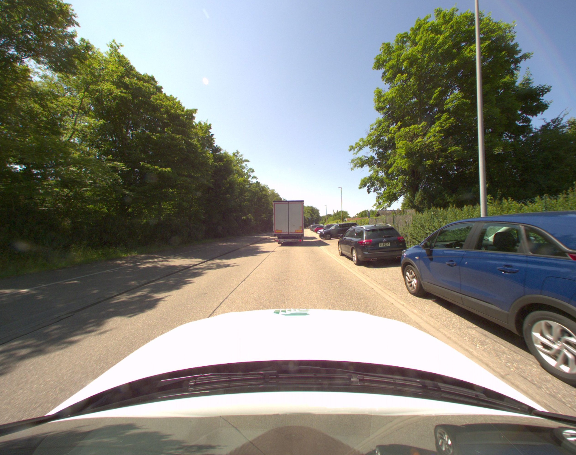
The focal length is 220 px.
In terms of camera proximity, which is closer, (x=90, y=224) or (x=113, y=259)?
(x=113, y=259)

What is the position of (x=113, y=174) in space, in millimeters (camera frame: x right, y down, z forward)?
(-7862, -2366, 9992)

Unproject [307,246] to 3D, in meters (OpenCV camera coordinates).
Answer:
(1.52, 1.50, 17.68)

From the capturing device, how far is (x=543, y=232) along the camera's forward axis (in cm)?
231

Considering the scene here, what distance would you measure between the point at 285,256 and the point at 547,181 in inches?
566

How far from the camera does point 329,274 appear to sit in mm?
7100

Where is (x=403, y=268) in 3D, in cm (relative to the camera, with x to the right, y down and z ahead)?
(264, 92, 513)

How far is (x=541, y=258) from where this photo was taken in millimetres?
2259

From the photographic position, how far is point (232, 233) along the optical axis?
3344 centimetres

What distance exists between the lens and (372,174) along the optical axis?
20928mm

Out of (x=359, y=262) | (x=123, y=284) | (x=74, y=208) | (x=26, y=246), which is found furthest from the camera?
(x=74, y=208)

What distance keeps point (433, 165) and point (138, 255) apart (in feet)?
61.1

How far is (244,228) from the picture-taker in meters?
43.1

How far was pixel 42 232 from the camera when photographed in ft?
33.6

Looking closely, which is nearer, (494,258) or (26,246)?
(494,258)

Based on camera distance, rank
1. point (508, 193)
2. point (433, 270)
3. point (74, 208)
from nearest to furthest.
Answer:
point (433, 270) → point (508, 193) → point (74, 208)

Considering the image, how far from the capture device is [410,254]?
4652 mm

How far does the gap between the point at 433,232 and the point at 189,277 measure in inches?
276

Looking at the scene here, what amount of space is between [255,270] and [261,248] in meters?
9.68

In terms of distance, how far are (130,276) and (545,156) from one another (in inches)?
822

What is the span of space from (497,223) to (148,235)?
20.5 meters

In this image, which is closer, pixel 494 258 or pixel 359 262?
pixel 494 258

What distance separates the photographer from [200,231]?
75.4ft
